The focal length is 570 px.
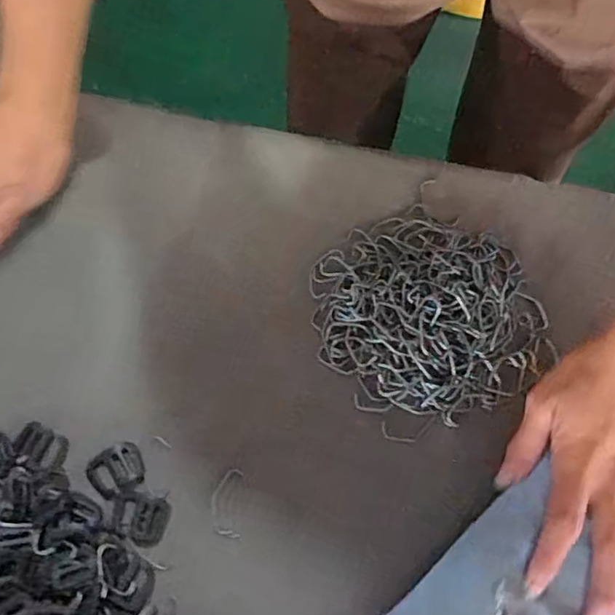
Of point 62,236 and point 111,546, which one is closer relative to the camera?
point 111,546

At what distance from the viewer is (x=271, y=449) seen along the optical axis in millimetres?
366

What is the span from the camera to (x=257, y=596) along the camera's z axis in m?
0.336

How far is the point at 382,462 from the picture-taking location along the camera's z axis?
36.2cm

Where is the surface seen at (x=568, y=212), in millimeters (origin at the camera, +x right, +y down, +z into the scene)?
(194, -70, 424)

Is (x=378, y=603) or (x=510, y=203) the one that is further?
(x=510, y=203)

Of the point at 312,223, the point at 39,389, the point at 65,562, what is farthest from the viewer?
the point at 312,223

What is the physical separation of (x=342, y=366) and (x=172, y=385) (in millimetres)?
113

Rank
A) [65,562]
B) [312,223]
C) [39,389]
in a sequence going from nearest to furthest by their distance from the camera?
[65,562] < [39,389] < [312,223]

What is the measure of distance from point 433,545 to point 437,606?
38 millimetres

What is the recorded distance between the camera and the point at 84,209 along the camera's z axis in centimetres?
40.8

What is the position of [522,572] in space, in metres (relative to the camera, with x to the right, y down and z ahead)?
(0.118, 0.145, 0.311)

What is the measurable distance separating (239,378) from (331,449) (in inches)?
2.99

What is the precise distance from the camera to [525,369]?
0.377 m

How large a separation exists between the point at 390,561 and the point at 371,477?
0.049 metres

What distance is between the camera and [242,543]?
13.63 inches

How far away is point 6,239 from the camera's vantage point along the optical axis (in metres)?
0.396

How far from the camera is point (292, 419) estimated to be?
37.1 centimetres

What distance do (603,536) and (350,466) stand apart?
14.7cm

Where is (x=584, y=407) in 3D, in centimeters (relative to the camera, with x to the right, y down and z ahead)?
(15.9, 5.7, 32.5)

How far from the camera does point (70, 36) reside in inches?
14.67

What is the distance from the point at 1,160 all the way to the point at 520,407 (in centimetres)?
37.6

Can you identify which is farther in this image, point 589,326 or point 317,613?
point 589,326
